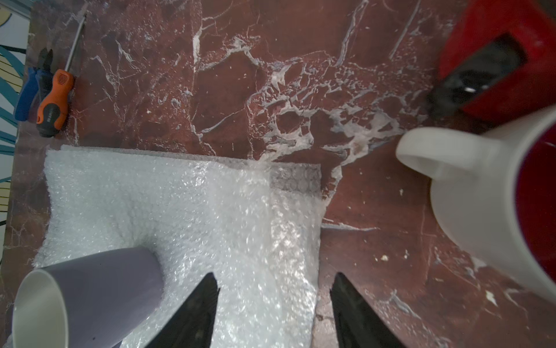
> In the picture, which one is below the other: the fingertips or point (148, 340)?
Point (148, 340)
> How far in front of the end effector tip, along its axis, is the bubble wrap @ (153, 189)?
13.8 centimeters
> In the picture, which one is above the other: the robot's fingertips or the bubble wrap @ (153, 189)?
The bubble wrap @ (153, 189)
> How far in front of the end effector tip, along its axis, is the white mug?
1.7 centimeters
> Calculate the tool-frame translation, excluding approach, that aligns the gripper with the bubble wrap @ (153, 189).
Left: 14.6 centimeters, then down: 3.5 centimeters
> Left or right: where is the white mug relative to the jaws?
Right
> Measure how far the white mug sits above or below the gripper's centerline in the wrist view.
Up: 5.0 centimeters
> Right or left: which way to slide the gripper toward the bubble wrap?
Left
